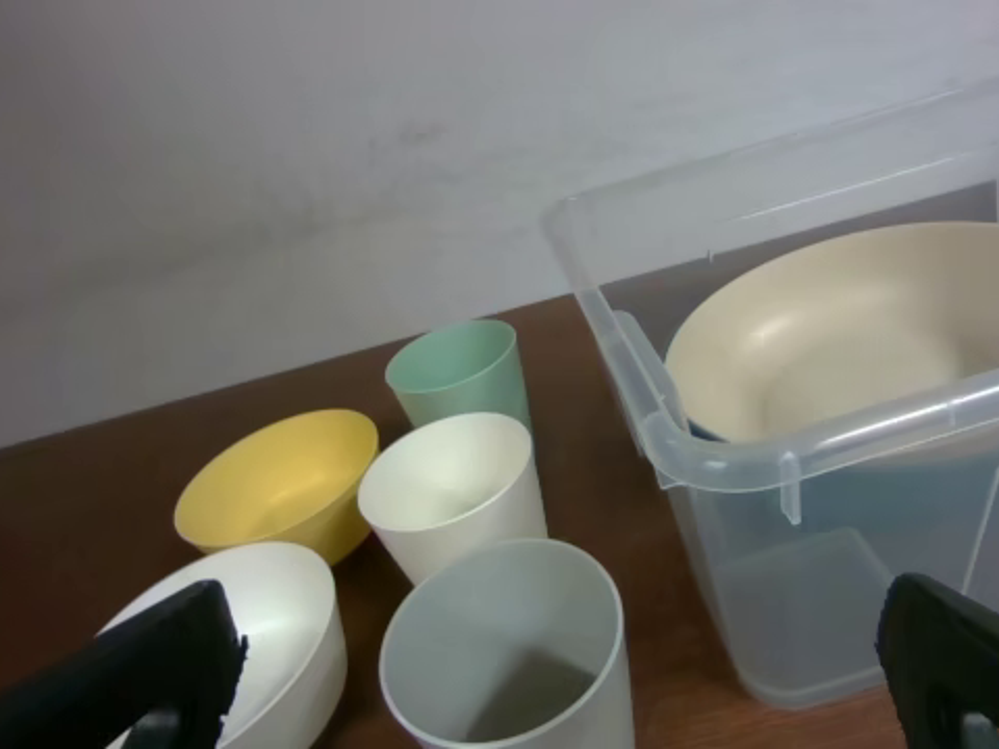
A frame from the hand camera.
Relative to the gripper in the camera image, which side does the mint cup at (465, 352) occupy, left or right?
Left.

Should a hand pushing the mint cup toward the gripper rest on its left side, camera's view?
Yes.

